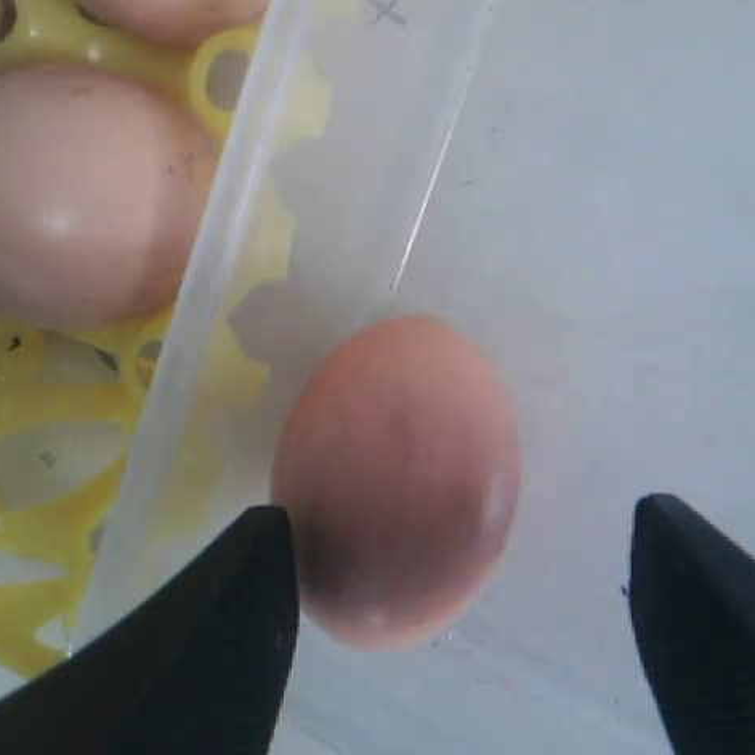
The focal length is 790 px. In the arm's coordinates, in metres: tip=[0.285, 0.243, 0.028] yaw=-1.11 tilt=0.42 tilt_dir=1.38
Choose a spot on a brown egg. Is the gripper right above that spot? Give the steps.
Brown egg: at (162, 13)
Going straight down, the gripper lands at: (461, 560)
Gap right in the image ≈ -0.052 m
Gap up in the image ≈ 0.084 m
Image right, in the arm's axes = (cos(yaw), sin(yaw)) = (cos(-1.11), sin(-1.11)) = (0.445, -0.896)
Image up, in the arm's axes = (-sin(yaw), cos(yaw)) = (0.896, 0.445)
Move = gap right × image right + gap up × image up = -0.052 × (0.445, -0.896) + 0.084 × (0.896, 0.445) = (0.052, 0.084) m
Target = tip + move = (0.285, 0.243) + (0.052, 0.084) = (0.337, 0.327) m
Distance to move = √(0.052² + 0.084²) = 0.099 m
Lined up (within 0.02 m)? 0.099 ≥ 0.02, so no
